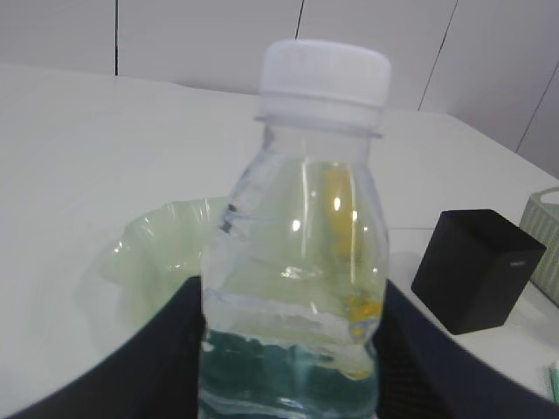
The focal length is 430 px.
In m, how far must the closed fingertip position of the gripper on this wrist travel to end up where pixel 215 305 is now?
0.027

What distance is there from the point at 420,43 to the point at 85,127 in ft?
2.519

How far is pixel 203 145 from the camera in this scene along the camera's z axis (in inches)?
28.51

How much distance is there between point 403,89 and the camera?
1.088 m

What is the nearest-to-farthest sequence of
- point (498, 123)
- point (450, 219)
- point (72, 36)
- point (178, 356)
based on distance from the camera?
point (178, 356) < point (450, 219) < point (72, 36) < point (498, 123)

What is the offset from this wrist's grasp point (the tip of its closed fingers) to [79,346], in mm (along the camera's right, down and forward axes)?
(-160, 88, 221)

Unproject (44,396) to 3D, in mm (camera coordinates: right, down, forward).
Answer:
(-165, 141, 302)

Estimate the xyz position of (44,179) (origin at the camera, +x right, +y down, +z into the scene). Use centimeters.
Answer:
(-29.8, -2.0, 54.7)

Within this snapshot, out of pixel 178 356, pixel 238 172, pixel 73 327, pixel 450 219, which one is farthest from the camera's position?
pixel 238 172

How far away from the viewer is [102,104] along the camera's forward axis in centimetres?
80.8

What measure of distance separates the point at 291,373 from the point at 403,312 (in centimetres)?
2.8

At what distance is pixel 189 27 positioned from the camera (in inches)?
36.18

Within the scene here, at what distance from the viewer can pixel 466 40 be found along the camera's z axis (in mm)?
1041

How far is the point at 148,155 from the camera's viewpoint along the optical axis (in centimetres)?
65.6

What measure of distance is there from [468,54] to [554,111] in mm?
317

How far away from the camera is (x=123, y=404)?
0.211 ft

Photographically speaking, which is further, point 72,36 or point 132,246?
point 72,36

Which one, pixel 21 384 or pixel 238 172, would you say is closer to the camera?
pixel 21 384

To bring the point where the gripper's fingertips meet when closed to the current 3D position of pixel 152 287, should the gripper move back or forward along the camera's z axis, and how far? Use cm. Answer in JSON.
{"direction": "forward", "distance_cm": 26.4}

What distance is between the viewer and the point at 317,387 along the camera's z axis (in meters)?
0.093

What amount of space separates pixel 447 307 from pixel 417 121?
747 millimetres

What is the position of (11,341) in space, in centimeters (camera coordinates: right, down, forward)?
(-20.7, 11.3, 33.5)

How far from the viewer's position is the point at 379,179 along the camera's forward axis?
0.734 metres

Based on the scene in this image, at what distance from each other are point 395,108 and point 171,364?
1119mm

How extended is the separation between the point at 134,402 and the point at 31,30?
3.323 feet

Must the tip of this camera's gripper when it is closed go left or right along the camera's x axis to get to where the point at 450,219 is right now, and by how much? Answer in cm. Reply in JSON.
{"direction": "right", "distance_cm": 16.4}

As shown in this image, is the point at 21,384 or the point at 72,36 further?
the point at 72,36
